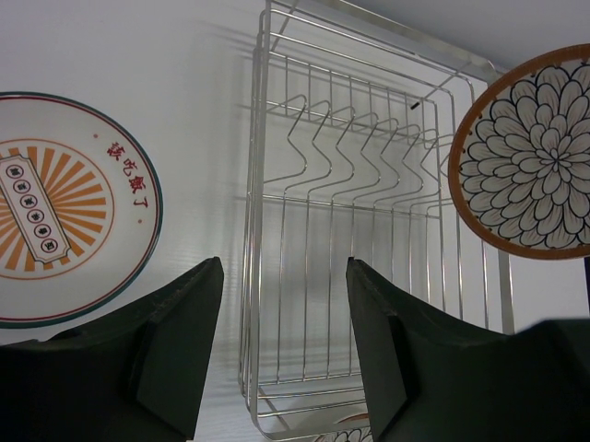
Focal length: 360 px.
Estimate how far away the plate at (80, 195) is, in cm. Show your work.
Actual span ~ 19.4 cm
Edge pixels: (81, 103), (81, 314)
Apparent span = 314 - 103 = 211 px
Depth = focal length * actual span / apparent span = 360 * 19.4 / 211 = 33.1 cm
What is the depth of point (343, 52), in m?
0.490
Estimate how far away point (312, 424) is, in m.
0.394
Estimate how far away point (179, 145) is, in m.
0.374
